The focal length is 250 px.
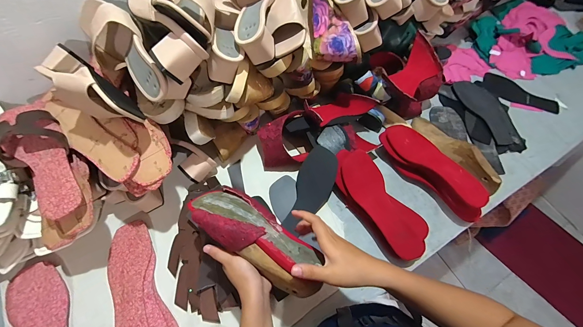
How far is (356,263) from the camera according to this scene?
1.100 ft

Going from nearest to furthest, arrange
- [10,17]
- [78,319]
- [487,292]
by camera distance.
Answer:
[10,17] → [78,319] → [487,292]

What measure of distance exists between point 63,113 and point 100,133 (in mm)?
90

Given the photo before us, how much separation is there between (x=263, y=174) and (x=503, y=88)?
741mm

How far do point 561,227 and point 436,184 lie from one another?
144.0cm

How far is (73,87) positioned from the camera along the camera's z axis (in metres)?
0.356

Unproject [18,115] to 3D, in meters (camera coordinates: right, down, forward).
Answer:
(-0.465, -0.082, 0.431)

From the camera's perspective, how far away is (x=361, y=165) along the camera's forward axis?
0.547 meters

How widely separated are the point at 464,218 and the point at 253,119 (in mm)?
514

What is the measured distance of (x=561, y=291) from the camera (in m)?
1.265

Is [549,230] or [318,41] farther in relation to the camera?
[549,230]

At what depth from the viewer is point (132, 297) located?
48.6cm

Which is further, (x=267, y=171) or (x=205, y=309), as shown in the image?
(x=267, y=171)

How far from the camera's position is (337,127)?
588mm

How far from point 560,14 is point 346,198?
1061 mm

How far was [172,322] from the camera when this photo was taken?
0.479 meters

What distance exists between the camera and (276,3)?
1.553ft

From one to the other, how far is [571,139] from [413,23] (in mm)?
528

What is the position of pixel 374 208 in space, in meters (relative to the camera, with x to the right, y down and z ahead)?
(0.172, 0.092, 0.522)

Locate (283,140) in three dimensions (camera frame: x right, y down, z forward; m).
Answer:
(-0.020, -0.058, 0.649)

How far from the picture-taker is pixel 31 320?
46.9 centimetres

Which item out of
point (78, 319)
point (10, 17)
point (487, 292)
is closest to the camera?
point (10, 17)

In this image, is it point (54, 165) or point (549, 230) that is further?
point (549, 230)
